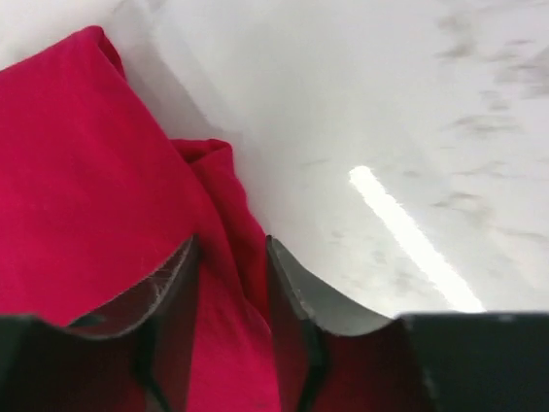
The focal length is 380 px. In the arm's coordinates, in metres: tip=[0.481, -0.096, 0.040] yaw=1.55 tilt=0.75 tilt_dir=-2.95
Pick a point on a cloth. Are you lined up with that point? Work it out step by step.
Cloth: pixel (61, 194)
Going straight down, the gripper lands at: (232, 247)
Error right in the picture: about -0.072 m
Error up in the picture: about 0.020 m
Picture right, in the arm's axes = (cos(yaw), sin(yaw)) = (cos(1.55), sin(1.55)) = (0.021, 1.000)
Picture up, in the arm's axes = (-sin(yaw), cos(yaw)) = (-1.000, 0.021)
Move = error right * picture right + error up * picture up = -0.072 * (0.021, 1.000) + 0.020 * (-1.000, 0.021) = (-0.022, -0.072) m
New position = tip + move = (0.481, -0.096) + (-0.022, -0.072) = (0.459, -0.168) m
Length of the move = sqrt((-0.022)^2 + (-0.072)^2) = 0.075 m
Lined up (within 0.02 m)? 0.075 >= 0.02, so no
